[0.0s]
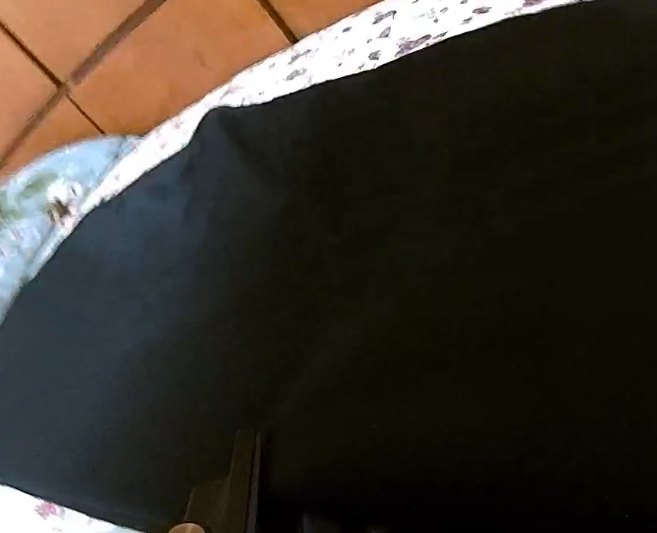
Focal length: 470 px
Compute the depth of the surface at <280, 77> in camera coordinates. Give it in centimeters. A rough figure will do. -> 42
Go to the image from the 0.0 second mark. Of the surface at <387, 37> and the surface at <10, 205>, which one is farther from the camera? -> surface at <10, 205>
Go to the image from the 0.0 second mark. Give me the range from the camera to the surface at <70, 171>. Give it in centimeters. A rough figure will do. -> 63
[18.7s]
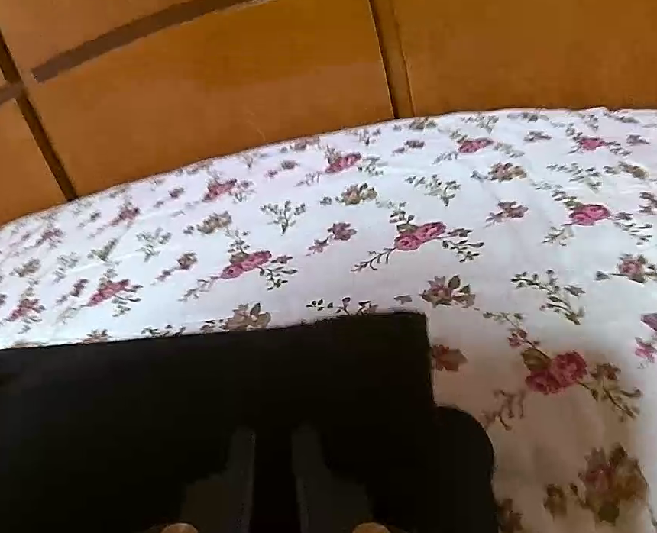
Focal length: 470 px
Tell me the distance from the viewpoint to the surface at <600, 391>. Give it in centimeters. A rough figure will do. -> 15
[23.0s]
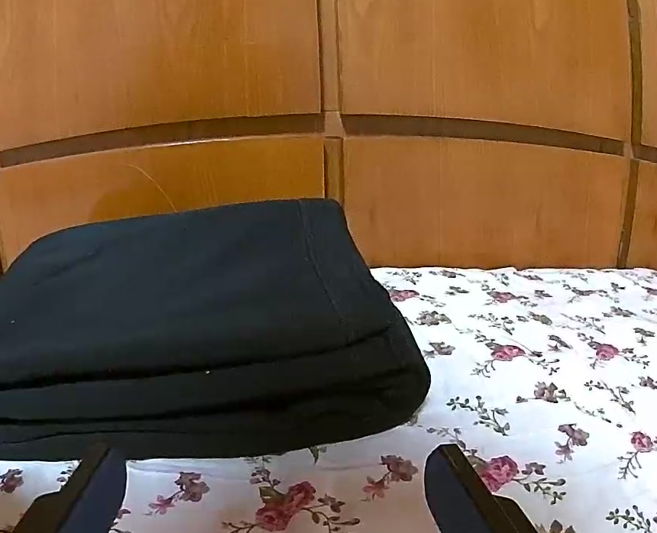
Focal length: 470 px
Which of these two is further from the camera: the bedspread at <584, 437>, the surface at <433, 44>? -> surface at <433, 44>
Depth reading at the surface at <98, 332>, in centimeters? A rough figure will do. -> 21
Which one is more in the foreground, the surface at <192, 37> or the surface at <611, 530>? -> surface at <611, 530>
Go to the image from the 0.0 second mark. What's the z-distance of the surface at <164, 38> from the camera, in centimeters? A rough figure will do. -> 57
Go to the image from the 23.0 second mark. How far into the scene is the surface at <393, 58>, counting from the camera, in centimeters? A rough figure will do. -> 43
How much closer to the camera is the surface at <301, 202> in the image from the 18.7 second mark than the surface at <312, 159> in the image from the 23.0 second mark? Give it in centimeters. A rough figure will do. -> 14
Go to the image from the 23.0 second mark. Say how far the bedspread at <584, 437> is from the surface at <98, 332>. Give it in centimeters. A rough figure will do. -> 26
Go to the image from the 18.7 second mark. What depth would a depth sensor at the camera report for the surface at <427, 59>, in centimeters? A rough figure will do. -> 39
